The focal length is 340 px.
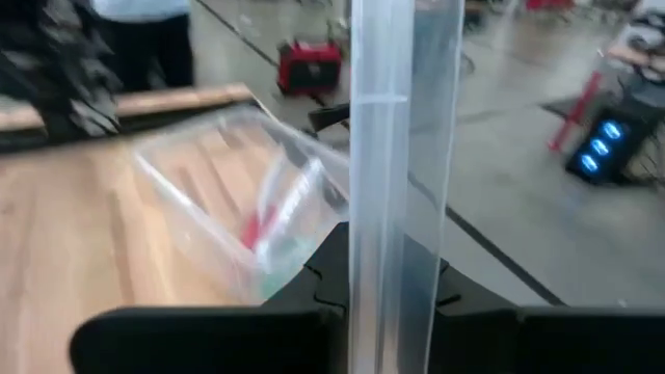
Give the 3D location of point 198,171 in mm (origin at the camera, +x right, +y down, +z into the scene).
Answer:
(-236, -24, 603)

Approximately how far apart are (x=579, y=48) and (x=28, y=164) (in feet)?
18.702

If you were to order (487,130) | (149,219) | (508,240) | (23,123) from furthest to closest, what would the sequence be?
(487,130)
(508,240)
(23,123)
(149,219)

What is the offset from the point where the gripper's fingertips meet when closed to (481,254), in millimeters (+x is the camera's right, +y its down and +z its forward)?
(749, 327, 1586)

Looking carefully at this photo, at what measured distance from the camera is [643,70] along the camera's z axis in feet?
6.966

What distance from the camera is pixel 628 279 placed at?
166.8 centimetres

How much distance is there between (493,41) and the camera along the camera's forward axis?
15.714ft

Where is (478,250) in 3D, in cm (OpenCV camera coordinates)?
(75.1, 33.3, 171.3)

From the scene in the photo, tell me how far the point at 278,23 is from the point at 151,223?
434.5 cm

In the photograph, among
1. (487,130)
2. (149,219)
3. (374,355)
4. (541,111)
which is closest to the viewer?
(374,355)

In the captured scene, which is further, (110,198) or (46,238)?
(110,198)

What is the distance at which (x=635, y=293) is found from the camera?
1608mm

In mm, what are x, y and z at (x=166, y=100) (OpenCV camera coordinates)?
(-384, -199, 785)

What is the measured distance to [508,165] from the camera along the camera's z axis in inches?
92.50

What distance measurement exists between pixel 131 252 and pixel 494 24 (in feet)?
18.766

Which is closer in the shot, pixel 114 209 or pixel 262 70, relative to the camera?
pixel 114 209

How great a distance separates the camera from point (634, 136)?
2056mm

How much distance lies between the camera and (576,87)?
144.56 inches

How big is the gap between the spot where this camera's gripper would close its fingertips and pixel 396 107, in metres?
0.055

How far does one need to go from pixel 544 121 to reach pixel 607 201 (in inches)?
43.27

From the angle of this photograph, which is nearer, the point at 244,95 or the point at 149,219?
the point at 149,219

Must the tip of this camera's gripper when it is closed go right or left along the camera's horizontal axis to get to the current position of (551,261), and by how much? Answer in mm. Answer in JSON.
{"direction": "right", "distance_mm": 1110}

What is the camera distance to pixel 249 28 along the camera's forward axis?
394.8cm

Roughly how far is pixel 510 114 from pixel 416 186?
3.443 m

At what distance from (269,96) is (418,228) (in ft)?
9.130

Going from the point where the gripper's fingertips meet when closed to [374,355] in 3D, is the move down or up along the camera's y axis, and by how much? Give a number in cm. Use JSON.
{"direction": "down", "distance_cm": 1.9}

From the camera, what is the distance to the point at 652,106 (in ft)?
6.562
